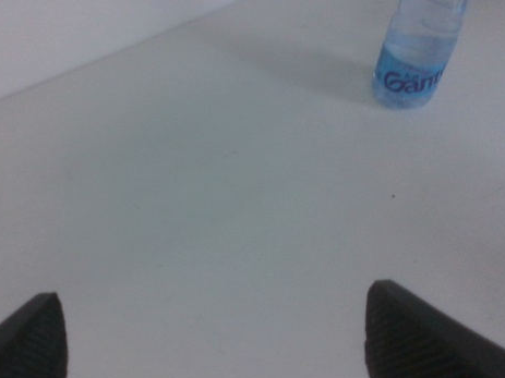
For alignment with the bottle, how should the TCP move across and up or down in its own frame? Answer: 19.5 cm to the right and 6.1 cm up to line up with the bottle.
